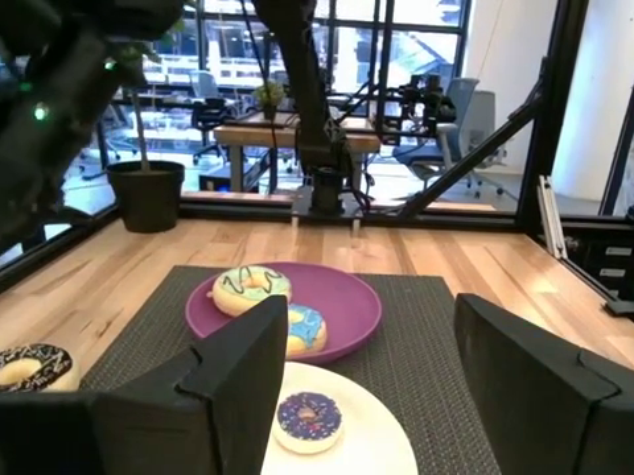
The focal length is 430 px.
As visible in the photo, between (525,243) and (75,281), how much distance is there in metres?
0.68

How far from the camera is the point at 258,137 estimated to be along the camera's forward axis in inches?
70.55

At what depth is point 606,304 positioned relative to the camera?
50.6 centimetres

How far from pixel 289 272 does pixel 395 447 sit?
28.9 cm

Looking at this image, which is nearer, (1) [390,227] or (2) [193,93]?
(1) [390,227]

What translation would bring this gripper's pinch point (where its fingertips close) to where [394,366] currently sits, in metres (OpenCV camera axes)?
(0.057, 0.099, 0.281)

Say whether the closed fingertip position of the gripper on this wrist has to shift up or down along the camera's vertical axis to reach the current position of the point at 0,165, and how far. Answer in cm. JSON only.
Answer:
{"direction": "up", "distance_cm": 6.2}

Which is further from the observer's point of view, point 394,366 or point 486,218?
point 486,218

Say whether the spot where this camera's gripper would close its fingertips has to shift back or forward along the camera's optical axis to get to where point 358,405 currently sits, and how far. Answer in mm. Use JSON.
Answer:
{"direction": "forward", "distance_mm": 208}

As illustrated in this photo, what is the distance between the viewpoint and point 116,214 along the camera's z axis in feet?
2.45

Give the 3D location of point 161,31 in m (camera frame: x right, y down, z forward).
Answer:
(-0.131, -0.176, 0.369)

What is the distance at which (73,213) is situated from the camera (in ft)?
2.16

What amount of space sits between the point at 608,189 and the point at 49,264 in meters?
3.23

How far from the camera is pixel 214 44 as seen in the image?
3.59 meters

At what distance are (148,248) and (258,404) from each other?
0.60 metres

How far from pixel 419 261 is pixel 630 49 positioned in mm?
3418

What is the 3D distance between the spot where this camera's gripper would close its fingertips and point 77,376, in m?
0.32

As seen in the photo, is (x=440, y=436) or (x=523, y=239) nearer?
(x=440, y=436)

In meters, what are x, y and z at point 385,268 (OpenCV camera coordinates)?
(0.096, 0.043, 0.596)

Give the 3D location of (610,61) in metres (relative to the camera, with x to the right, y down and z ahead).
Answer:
(2.216, -1.330, 3.107)

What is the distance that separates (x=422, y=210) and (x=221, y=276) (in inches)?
16.75

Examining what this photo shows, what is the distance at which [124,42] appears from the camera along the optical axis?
14.06 inches

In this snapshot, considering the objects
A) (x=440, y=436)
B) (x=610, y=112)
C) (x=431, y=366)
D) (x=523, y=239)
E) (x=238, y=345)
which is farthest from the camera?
(x=610, y=112)

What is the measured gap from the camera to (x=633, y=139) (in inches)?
101.50

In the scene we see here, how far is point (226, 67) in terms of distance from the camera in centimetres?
363.5

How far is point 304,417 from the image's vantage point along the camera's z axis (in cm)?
30.1

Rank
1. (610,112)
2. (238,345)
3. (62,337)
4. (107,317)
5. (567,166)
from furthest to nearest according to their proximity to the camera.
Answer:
(567,166) > (610,112) > (107,317) > (62,337) > (238,345)
